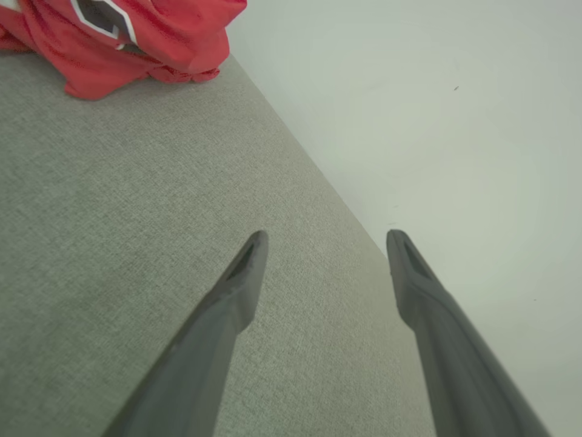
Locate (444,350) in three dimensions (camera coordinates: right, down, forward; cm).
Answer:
(3.5, 3.0, 6.1)

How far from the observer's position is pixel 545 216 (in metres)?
0.56

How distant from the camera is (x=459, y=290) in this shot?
694 millimetres

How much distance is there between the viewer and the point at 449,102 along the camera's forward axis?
0.52m

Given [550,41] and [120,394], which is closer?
[120,394]

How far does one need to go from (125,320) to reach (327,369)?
0.16m

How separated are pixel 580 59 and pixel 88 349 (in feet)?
2.43

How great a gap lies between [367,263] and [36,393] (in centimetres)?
35.2

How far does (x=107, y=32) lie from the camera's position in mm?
173

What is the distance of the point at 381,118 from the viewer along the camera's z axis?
561 mm

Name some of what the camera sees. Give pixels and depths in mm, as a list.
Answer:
- jersey (111, 36): 174 mm

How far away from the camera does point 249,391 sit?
18.0 centimetres

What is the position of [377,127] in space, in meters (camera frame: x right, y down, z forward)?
(0.172, -0.180, 0.570)

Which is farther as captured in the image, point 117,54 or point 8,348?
point 117,54

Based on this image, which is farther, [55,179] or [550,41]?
[550,41]

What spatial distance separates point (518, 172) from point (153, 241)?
661mm

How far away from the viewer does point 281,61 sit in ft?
1.83

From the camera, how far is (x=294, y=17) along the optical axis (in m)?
0.52
